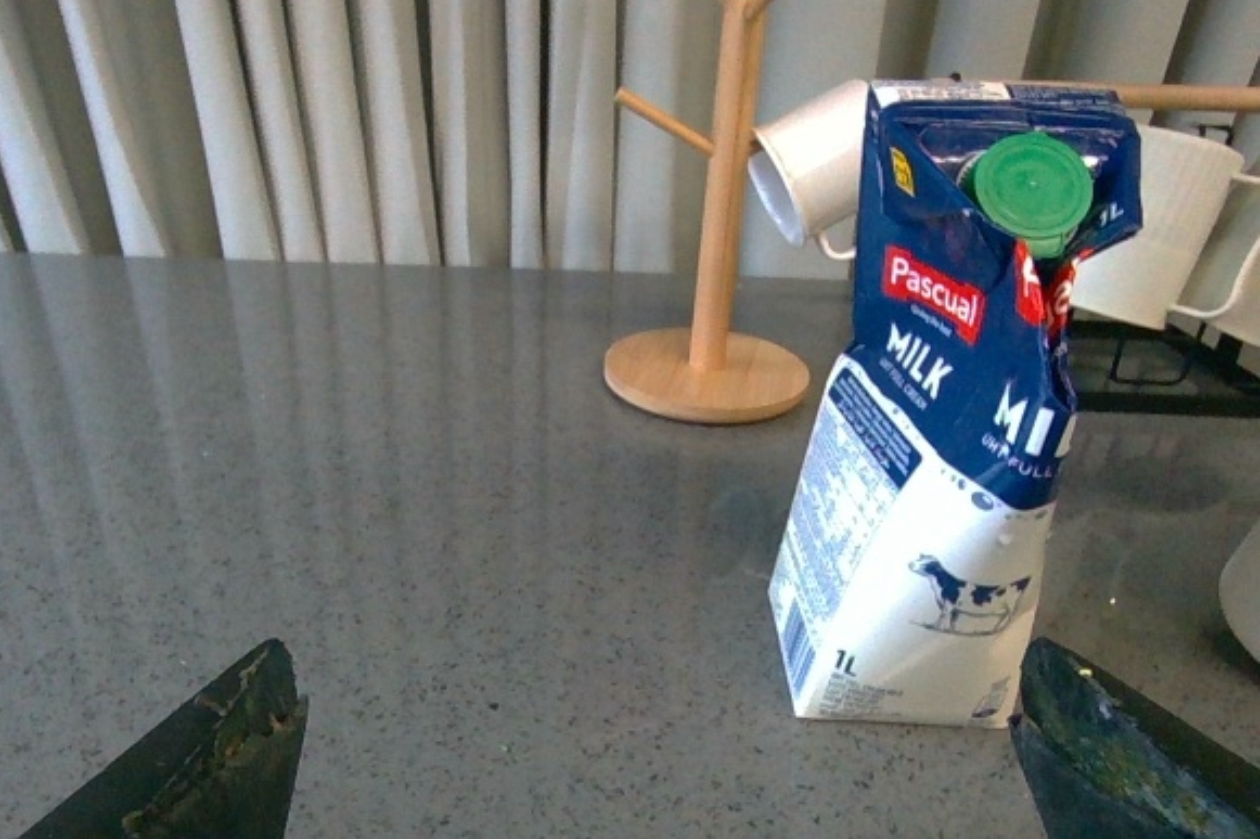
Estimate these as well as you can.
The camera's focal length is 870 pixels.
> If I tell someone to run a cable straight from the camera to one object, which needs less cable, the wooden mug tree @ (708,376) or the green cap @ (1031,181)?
The green cap
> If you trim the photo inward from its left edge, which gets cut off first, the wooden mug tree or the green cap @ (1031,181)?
The wooden mug tree
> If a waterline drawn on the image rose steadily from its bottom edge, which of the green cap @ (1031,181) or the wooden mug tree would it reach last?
The green cap
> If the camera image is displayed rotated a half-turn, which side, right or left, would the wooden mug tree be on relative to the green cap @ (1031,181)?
Right
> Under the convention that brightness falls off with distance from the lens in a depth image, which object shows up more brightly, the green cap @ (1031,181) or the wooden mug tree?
The green cap
